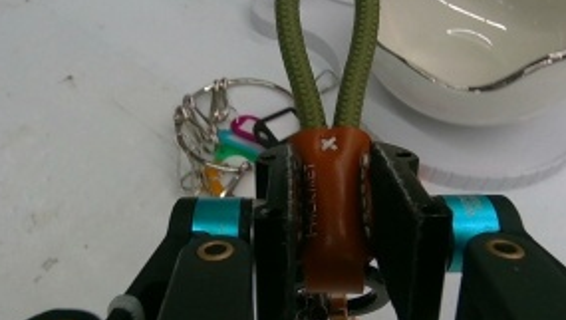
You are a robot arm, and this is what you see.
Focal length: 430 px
How far is the surface at (441, 130) away from the keychain at (326, 203)? No need to be exact.
Answer: 193 mm
How much distance separates the camera from the surface at (292, 122)? No need to be exact.
Answer: 291 mm
Does the camera see the surface at (243, 84) from a shorter distance than the keychain at (326, 203)?
Answer: No
Which of the surface at (261, 150) and the surface at (545, 269) is at the greater distance from the camera?
Answer: The surface at (261, 150)
From the camera, how far is the surface at (509, 18)? No need to be exact.
Answer: 266 mm
farther from camera: the surface at (441, 130) or the surface at (279, 173)?
Answer: The surface at (441, 130)
The surface at (279, 173) and the surface at (509, 18): distance? No need to be exact.
Answer: 241 mm
I'm wondering how far the surface at (292, 122) is from the surface at (243, 84). No need to be exact.
Answer: 50 mm
